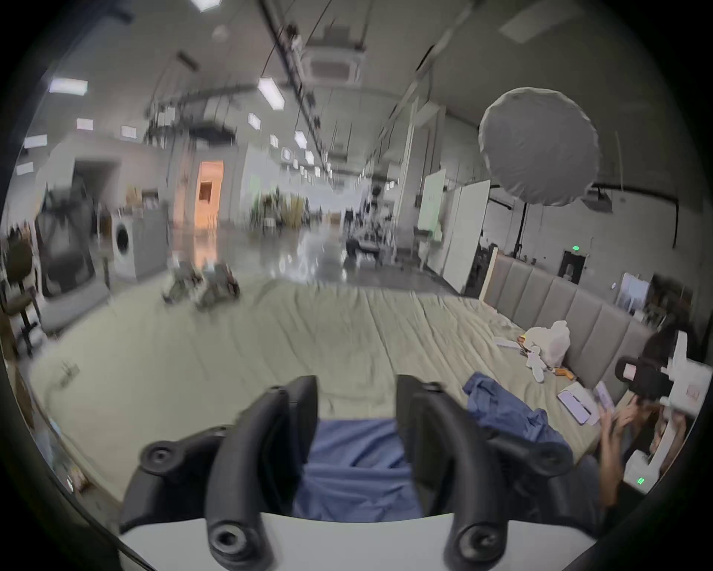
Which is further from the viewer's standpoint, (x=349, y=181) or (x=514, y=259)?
(x=349, y=181)

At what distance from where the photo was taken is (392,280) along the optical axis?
3.233 meters

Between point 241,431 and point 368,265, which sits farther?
point 368,265

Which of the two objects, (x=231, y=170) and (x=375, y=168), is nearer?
(x=231, y=170)

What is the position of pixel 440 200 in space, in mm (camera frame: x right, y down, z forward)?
(1623, -1670, 3682)

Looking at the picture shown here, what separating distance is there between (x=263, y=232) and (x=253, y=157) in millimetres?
2998

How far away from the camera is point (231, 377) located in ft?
1.319

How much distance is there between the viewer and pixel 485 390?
0.494m

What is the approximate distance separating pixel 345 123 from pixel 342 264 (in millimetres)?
6039

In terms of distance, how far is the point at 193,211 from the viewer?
208.85 inches

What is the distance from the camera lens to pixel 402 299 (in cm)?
109.4

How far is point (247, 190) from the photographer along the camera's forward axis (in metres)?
5.817

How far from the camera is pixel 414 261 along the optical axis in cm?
490.7

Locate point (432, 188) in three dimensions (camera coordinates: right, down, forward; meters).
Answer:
(1.598, -2.076, 3.990)

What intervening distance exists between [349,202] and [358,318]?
7.108 metres

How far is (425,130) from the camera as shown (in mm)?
4971

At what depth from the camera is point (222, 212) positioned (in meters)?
5.726

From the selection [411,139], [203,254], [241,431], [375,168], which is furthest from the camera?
[375,168]

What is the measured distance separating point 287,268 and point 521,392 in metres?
3.024

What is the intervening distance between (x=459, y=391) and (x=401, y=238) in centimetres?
522.8

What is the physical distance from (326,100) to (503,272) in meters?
7.781

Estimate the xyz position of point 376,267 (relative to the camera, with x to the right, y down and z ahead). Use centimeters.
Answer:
(36.0, -34.1, 385.0)

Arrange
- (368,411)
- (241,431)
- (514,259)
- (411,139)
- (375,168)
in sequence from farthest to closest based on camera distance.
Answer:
(375,168), (411,139), (514,259), (368,411), (241,431)
